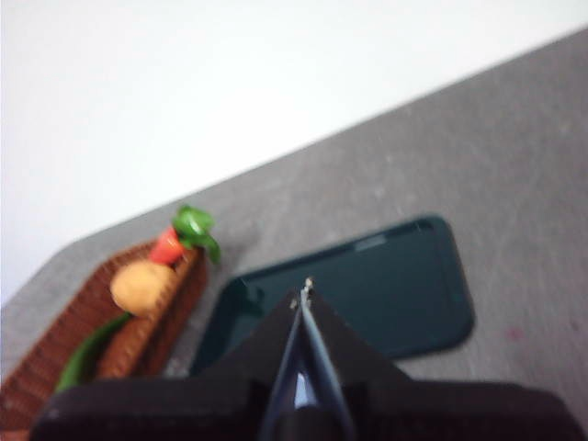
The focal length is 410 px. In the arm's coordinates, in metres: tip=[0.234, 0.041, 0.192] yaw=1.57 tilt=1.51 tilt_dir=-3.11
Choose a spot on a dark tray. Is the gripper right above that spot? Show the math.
Dark tray: at (395, 286)
Spot straight below the gripper: below the picture
Error right in the picture ≈ 0.022 m
Error up in the picture ≈ 0.211 m
Picture right, in the arm's axes = (cos(yaw), sin(yaw)) = (cos(1.57), sin(1.57)) = (0.001, 1.000)
Picture up, in the arm's axes = (-sin(yaw), cos(yaw)) = (-1.000, 0.001)
Move = error right · picture right + error up · picture up = 0.022 · (0.001, 1.000) + 0.211 · (-1.000, 0.001) = (-0.211, 0.022) m
Target = tip + move = (0.234, 0.041) + (-0.211, 0.022) = (0.023, 0.063) m
Length of the move = √((-0.211)² + 0.022²) = 0.212 m
Lined up (within 0.02 m)? 0.212 ≥ 0.02, so no
